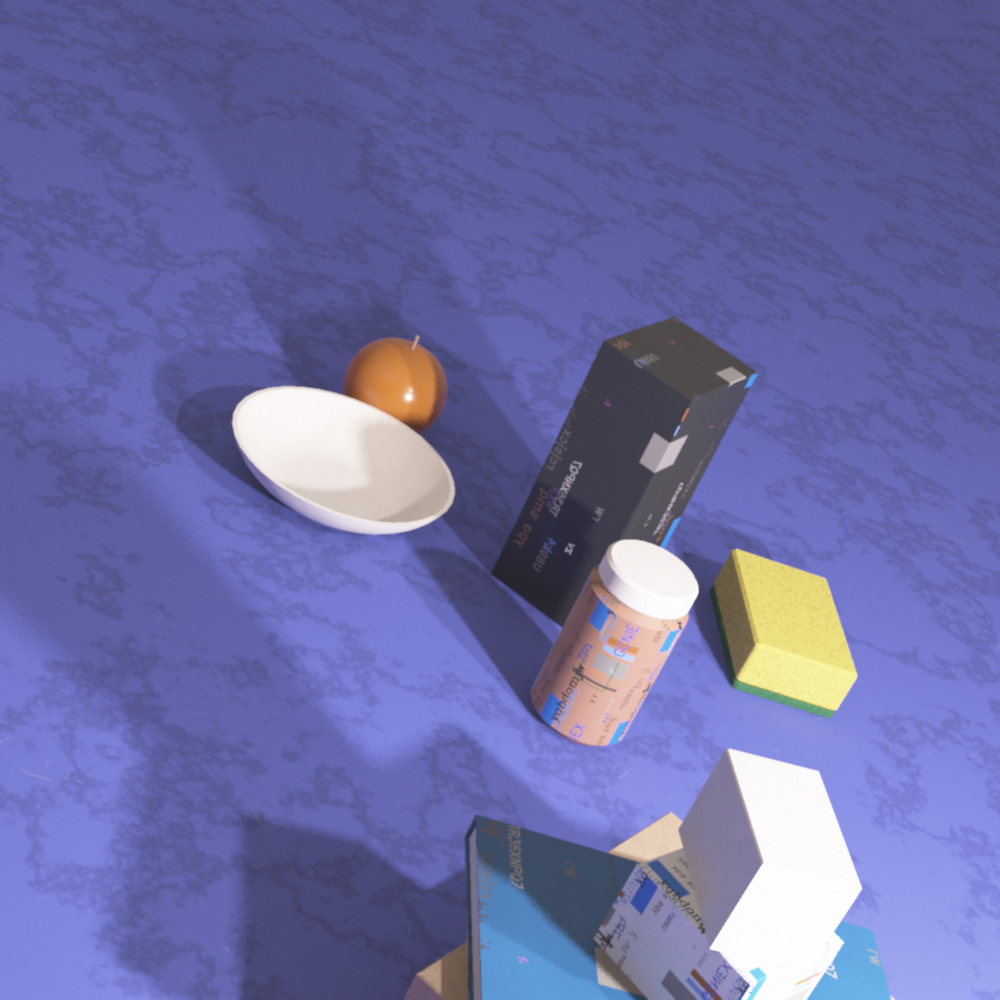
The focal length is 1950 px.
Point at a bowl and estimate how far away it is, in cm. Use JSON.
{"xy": [341, 461], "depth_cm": 126.7}
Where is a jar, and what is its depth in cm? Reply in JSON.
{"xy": [614, 643], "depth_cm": 107.6}
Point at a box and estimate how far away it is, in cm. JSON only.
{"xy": [767, 860], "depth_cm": 76.8}
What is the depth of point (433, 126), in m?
1.862
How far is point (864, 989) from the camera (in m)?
0.885
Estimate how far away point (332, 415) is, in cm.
127.9
